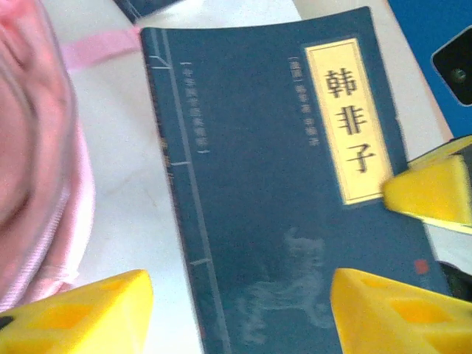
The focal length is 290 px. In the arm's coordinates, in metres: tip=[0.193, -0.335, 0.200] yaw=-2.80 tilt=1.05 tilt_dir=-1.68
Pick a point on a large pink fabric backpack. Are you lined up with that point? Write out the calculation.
Large pink fabric backpack: pixel (46, 188)
Spot straight below the gripper: (102, 297)
Gap right in the picture: about -0.057 m
Gap up in the picture: about 0.060 m
Picture right, in the arm's axes = (cos(yaw), sin(yaw)) = (cos(-2.80), sin(-2.80)) = (-0.942, -0.335)
Picture up, in the arm's axes = (-sin(yaw), cos(yaw)) = (0.335, -0.942)
Move = gap right * picture right + gap up * picture up = -0.057 * (-0.942, -0.335) + 0.060 * (0.335, -0.942) = (0.074, -0.037) m
Target = tip + move = (0.193, -0.335) + (0.074, -0.037) = (0.267, -0.372) m
Distance to move = sqrt(0.074^2 + (-0.037)^2) = 0.083 m
Lined up (within 0.02 m)? 0.083 >= 0.02, so no
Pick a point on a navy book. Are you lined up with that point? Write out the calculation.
Navy book: pixel (282, 144)
Spot straight below the gripper: (102, 297)
Gap right in the picture: about 0.038 m
Gap up in the picture: about 0.072 m
Picture right, in the arm's axes = (cos(yaw), sin(yaw)) = (cos(-2.80), sin(-2.80)) = (-0.942, -0.335)
Picture up, in the arm's axes = (-sin(yaw), cos(yaw)) = (0.335, -0.942)
Move = gap right * picture right + gap up * picture up = 0.038 * (-0.942, -0.335) + 0.072 * (0.335, -0.942) = (-0.012, -0.081) m
Target = tip + move = (0.193, -0.335) + (-0.012, -0.081) = (0.181, -0.416) m
Distance to move = sqrt((-0.012)^2 + (-0.081)^2) = 0.082 m
Lined up (within 0.02 m)? 0.082 >= 0.02, so no
